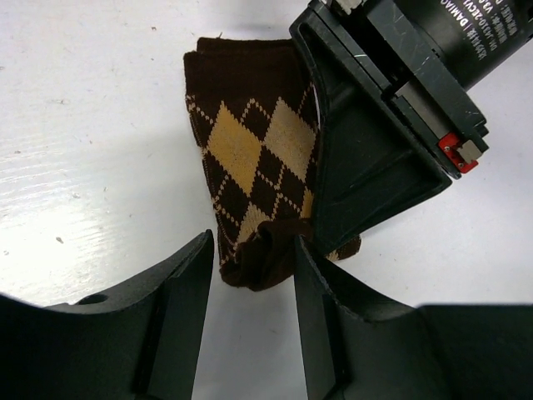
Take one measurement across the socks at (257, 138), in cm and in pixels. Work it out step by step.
Real size ≈ 16.1 cm
Edge pixels: (238, 41), (286, 278)
Apparent size = √((286 − 238)² + (278 − 41)²) = 242 px
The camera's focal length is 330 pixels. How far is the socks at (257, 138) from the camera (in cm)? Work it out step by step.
Depth = focal length × real size ÷ apparent size = 330 × 16.1 ÷ 242 = 22.0 cm
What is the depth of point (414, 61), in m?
0.12
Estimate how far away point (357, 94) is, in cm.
14.5
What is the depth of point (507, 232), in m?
0.28
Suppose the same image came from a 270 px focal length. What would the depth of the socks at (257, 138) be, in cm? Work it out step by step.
Depth = focal length × real size ÷ apparent size = 270 × 16.1 ÷ 242 = 18.0 cm
